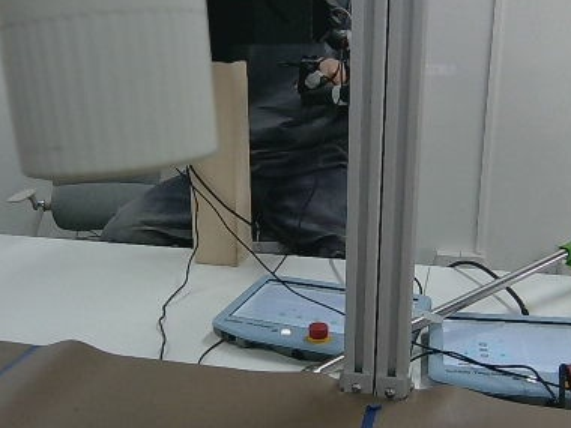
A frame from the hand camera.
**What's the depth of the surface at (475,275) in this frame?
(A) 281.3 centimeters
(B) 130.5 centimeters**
(B) 130.5 centimeters

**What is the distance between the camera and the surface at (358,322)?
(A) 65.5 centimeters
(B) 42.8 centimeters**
(A) 65.5 centimeters

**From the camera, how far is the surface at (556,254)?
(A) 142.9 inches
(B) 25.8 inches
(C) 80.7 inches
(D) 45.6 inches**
(D) 45.6 inches

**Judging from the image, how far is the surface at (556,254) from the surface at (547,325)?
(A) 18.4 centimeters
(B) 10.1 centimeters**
(A) 18.4 centimeters

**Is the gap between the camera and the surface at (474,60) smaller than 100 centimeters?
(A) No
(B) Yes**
(A) No

